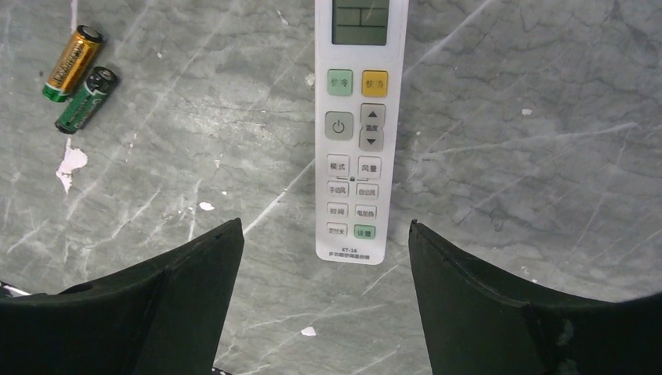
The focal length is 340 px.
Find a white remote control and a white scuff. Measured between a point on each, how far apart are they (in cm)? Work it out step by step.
White remote control: at (359, 25), depth ≈ 12.8 cm
White scuff: at (74, 160), depth ≈ 19.3 cm
Offset across the image ≈ 16.6 cm
Depth offset = 19.3 − 12.8 = 6.5 cm
Total distance = √(offset across the image² + depth offset²) = √(16.6² + 6.5²) = 17.8 cm
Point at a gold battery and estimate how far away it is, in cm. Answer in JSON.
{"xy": [83, 46], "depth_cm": 15.7}
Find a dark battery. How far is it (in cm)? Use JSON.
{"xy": [100, 83], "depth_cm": 16.3}
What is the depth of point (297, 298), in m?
0.214
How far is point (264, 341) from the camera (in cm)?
23.4
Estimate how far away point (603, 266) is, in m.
0.178
